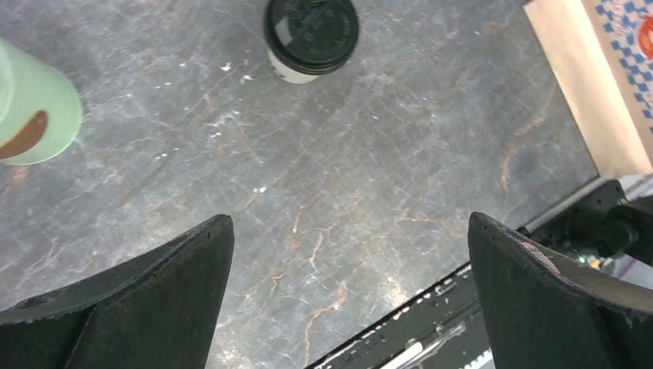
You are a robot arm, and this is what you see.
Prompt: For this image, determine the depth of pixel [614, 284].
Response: 8.1 cm

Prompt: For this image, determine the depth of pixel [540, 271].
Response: 8.9 cm

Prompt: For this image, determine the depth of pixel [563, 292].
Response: 7.9 cm

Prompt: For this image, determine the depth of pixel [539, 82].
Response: 55.4 cm

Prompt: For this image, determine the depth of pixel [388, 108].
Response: 50.5 cm

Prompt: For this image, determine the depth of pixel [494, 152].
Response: 53.8 cm

